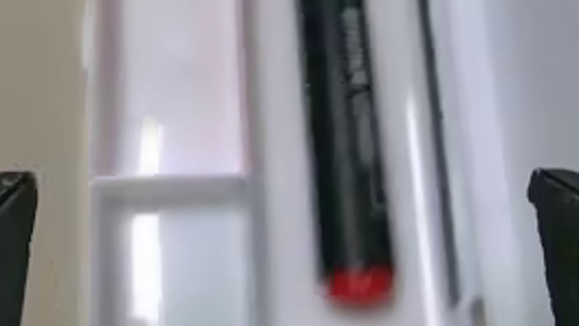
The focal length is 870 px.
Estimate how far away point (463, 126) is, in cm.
20.5
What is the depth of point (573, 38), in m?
0.182
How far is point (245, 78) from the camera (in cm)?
21.9
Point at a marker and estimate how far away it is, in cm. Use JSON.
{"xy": [353, 252], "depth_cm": 19.5}
